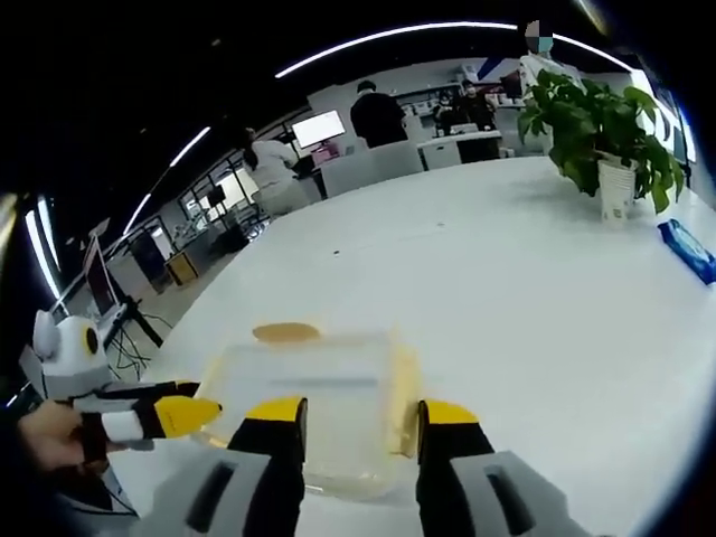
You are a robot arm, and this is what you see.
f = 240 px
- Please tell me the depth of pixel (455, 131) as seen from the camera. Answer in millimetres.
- 2096 mm.
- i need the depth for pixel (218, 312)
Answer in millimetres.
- 461 mm or so.
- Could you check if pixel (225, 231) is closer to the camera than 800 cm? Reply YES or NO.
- YES
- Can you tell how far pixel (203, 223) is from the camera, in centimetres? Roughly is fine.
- Looks like 393 cm.
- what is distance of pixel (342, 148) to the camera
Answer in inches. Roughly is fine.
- Estimated at 116 in.
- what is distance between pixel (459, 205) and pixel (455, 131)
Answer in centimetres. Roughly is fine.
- About 244 cm apart.
